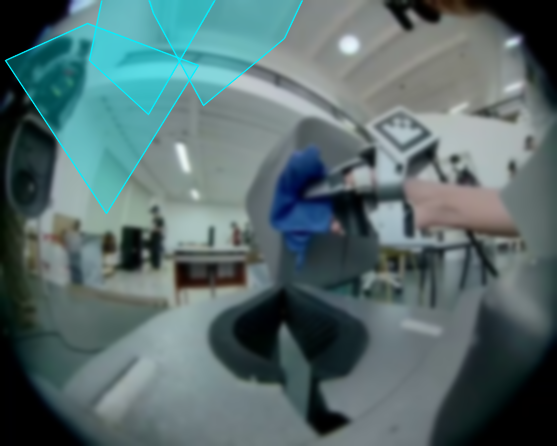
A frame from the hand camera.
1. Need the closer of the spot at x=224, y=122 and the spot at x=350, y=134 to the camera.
The spot at x=350, y=134.
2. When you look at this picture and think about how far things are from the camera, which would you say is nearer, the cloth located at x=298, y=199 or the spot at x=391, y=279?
The cloth located at x=298, y=199.
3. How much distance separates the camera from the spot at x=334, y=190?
About 158 mm.
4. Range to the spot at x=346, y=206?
About 186 mm.
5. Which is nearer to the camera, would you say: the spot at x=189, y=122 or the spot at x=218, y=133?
The spot at x=189, y=122.
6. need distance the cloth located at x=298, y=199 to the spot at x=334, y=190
About 56 mm.
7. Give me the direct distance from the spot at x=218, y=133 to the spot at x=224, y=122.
About 340 mm.
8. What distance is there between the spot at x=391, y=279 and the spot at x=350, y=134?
About 1389 mm.
